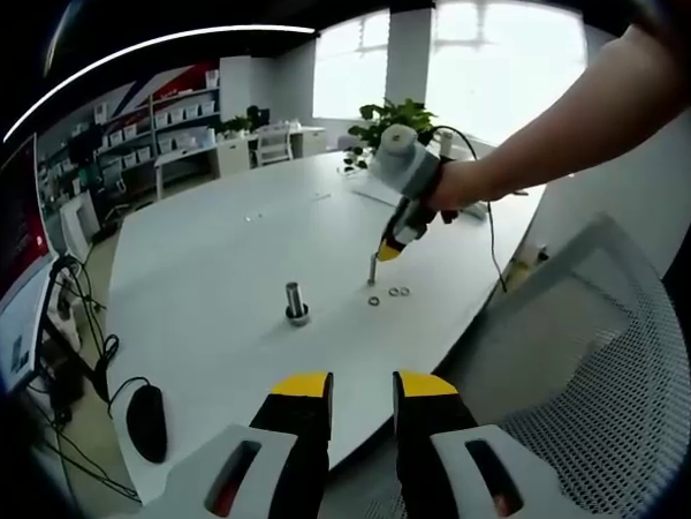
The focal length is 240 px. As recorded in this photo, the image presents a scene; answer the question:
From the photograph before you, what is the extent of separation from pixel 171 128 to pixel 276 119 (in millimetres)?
2604

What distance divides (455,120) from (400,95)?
0.93 metres

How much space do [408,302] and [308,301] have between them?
0.549ft

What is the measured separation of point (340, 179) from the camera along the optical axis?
96.9 cm

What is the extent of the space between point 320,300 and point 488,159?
0.32 m

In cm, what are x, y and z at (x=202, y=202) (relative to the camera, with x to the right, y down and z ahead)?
(-55.5, -22.0, 80.7)

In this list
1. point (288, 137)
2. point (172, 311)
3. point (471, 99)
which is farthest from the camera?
point (288, 137)

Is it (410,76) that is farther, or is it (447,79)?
(410,76)

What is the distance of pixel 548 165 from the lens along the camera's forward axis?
180 mm

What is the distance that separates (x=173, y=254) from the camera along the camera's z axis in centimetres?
51.7

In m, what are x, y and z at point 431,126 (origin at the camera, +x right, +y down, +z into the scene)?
(0.403, -0.643, 0.997)

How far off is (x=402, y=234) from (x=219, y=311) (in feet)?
1.05

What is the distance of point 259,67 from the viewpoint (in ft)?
13.56

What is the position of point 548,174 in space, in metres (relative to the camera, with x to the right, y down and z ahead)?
(0.223, -0.096, 0.188)

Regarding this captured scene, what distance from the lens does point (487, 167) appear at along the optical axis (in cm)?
22.6

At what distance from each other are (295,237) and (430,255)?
314 mm

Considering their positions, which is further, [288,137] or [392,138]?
[288,137]

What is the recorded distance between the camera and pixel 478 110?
2062mm

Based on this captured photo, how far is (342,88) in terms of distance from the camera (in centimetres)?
347.1

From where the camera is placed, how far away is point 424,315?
37.2cm

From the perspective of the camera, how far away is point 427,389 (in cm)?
8.3

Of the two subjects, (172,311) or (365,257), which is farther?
(365,257)

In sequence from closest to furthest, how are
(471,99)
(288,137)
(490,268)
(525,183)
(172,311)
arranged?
1. (525,183)
2. (172,311)
3. (490,268)
4. (471,99)
5. (288,137)
